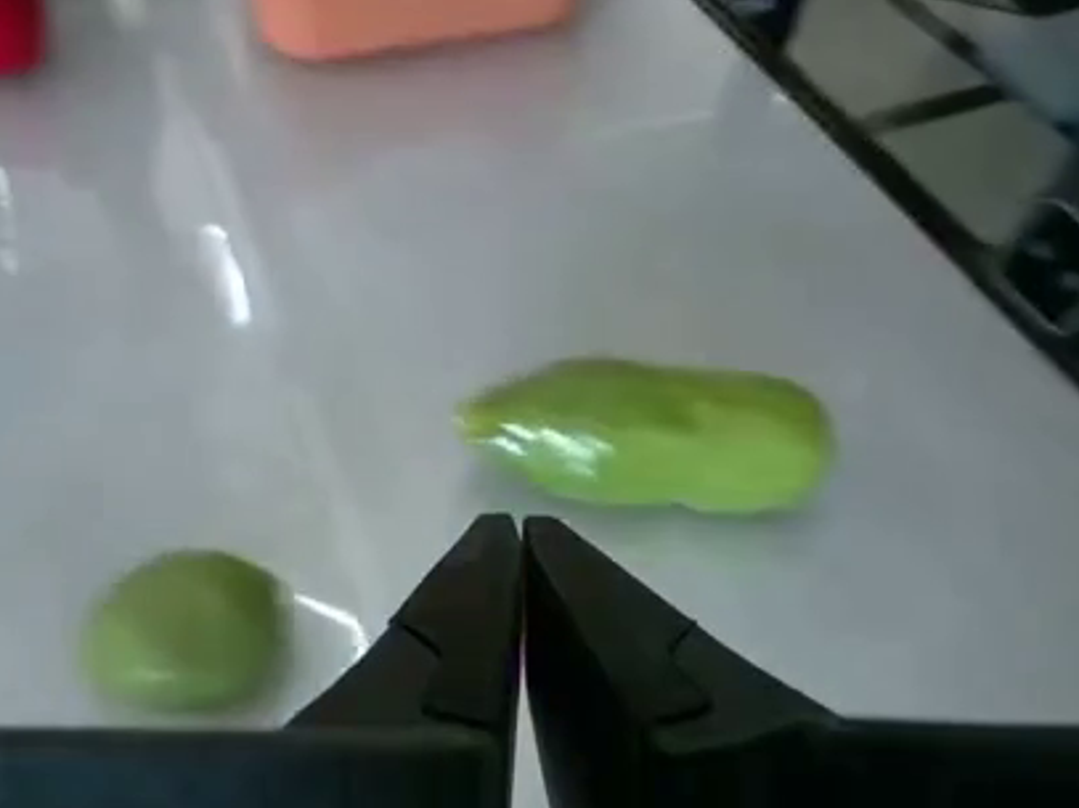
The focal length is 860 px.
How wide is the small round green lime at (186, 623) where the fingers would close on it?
Approx. 5.5 centimeters

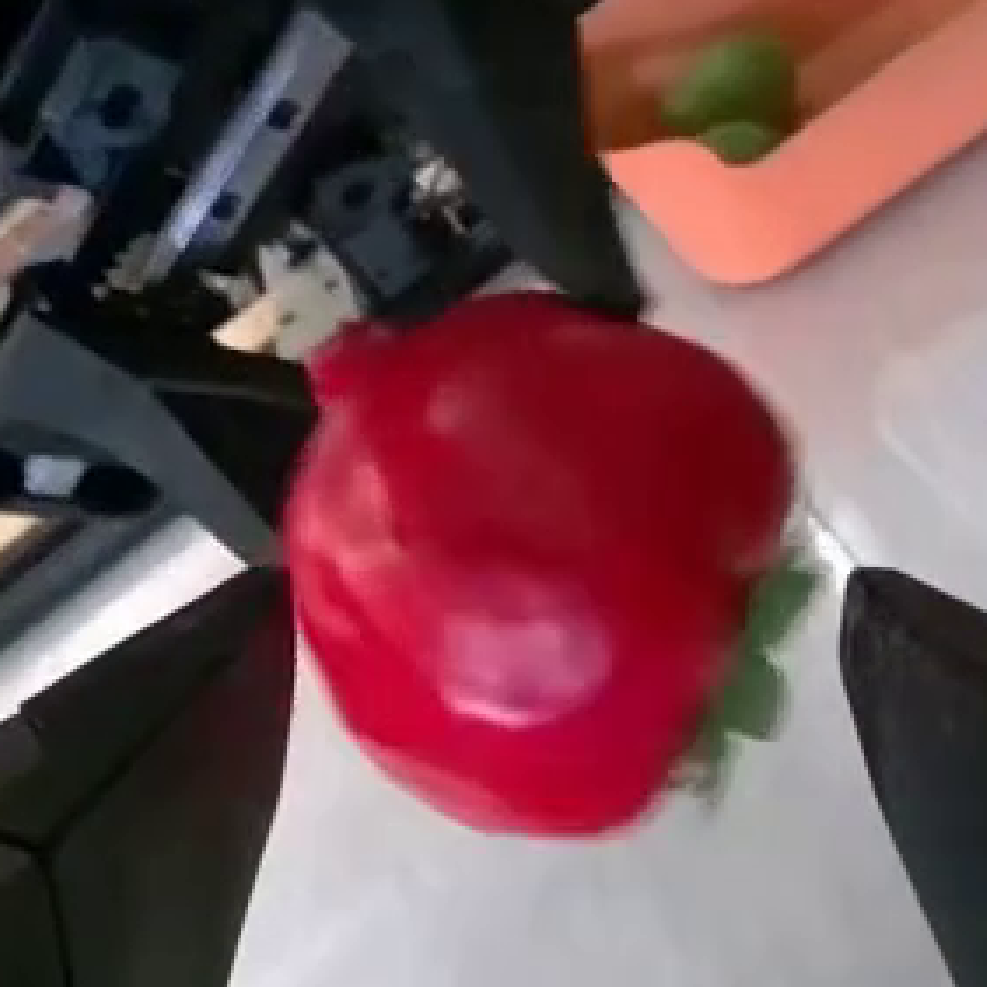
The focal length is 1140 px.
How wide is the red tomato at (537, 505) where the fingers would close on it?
Approx. 5.2 centimeters

